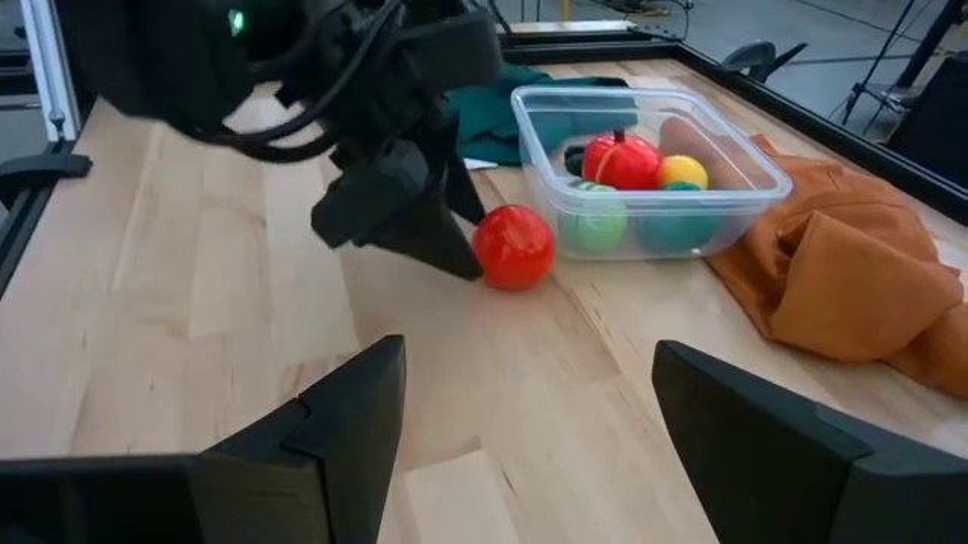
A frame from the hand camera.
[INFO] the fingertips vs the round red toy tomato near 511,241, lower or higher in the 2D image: Lower
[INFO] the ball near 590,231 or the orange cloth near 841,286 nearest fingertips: The ball
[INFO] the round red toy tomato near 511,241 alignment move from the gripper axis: Right by 1 centimeter and down by 3 centimeters
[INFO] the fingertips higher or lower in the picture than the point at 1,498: Higher
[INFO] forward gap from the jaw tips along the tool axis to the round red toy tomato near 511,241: 21 centimeters
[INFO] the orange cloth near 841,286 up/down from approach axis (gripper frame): Down by 5 centimeters
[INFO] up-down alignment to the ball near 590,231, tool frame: Down by 3 centimeters
